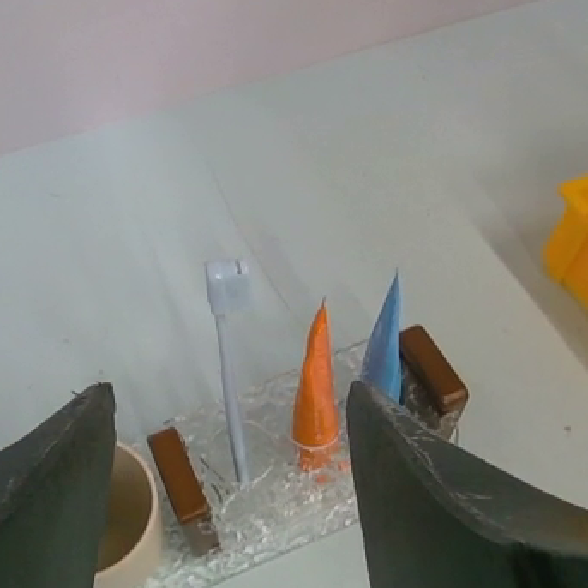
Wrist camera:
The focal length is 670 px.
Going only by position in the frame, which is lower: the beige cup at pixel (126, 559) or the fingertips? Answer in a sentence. In the frame, the beige cup at pixel (126, 559) appears lower than the fingertips.
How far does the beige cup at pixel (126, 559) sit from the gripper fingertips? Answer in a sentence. The separation between the fingertips and the beige cup at pixel (126, 559) measures 22.1 centimetres.
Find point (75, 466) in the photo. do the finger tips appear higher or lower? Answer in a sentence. In the photo, the finger tips appear higher than point (75, 466).
